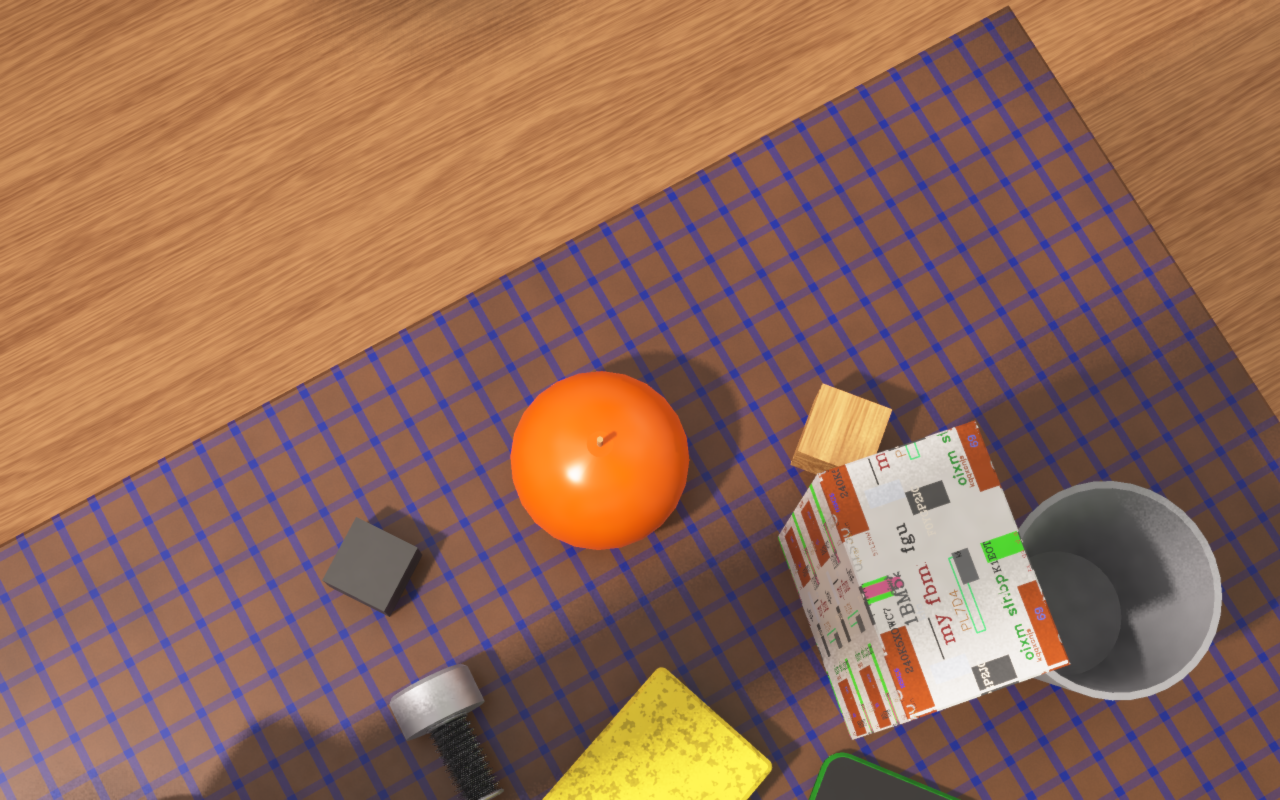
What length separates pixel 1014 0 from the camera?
1.951 m

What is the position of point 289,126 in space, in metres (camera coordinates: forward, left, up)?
(1.904, 0.353, 0.275)

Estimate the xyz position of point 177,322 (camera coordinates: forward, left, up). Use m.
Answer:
(1.858, 0.454, 0.076)

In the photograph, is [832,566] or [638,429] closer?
[832,566]

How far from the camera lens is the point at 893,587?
2.307 feet

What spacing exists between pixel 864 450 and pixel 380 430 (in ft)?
0.733

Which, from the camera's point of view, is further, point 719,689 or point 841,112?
point 841,112

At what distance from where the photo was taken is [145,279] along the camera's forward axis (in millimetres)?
1866

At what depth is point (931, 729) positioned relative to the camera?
33.64 inches

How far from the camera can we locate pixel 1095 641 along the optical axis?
861mm

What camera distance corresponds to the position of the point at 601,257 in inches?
35.41

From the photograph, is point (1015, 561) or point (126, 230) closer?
point (1015, 561)

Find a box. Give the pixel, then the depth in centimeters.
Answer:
(917,582), 70.4 centimeters

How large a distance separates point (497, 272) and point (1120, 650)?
43.81 inches

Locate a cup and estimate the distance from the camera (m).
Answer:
[1123,588], 0.858 m

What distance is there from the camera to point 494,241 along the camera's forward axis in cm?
188.3

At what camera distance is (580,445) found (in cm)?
80.6

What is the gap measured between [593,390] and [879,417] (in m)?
0.133

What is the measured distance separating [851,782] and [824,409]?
16.6 cm
